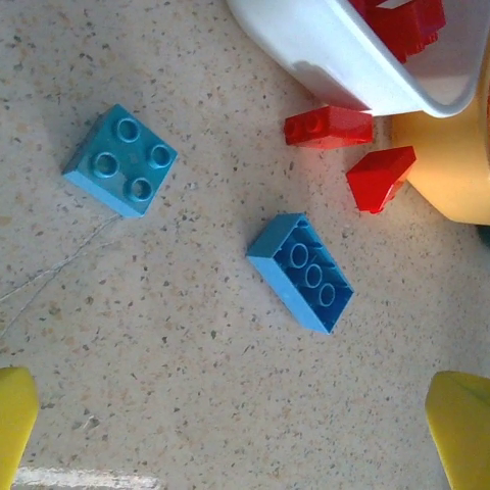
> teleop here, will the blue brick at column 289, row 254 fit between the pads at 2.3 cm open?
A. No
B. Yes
A
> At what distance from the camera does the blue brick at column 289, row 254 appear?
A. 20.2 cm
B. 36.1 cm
A
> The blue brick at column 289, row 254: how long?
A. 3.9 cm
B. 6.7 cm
B
